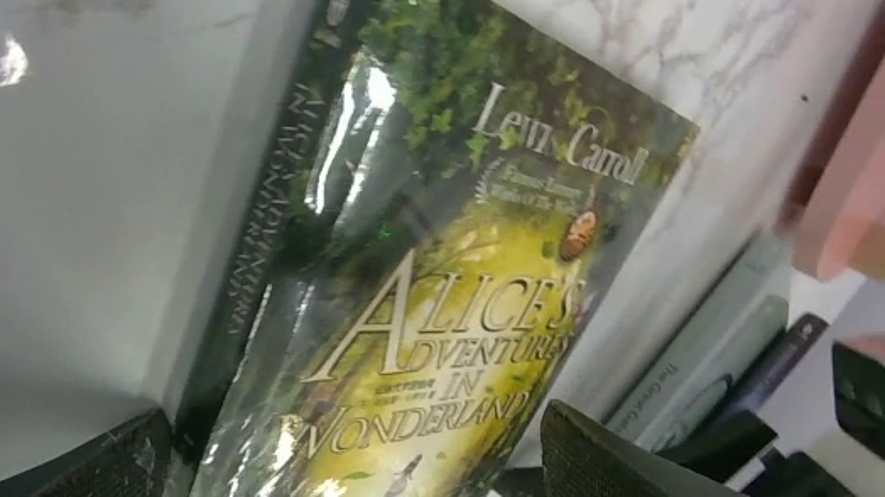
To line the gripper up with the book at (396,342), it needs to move 1 cm right.
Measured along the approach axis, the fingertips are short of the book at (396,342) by 2 cm.
